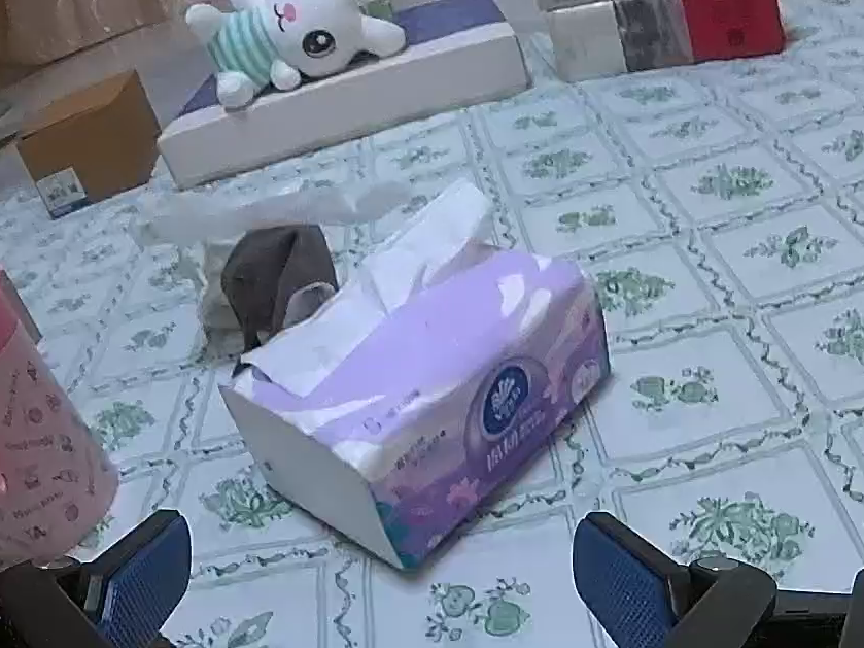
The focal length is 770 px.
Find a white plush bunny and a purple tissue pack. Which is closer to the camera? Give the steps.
White plush bunny: at (289, 33), depth ≈ 67.2 cm
Purple tissue pack: at (473, 373), depth ≈ 28.1 cm
Comparison: 28.1 < 67.2
Closer to the camera: purple tissue pack
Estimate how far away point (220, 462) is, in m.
0.384
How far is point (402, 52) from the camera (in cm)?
69.7
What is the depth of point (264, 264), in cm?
37.8
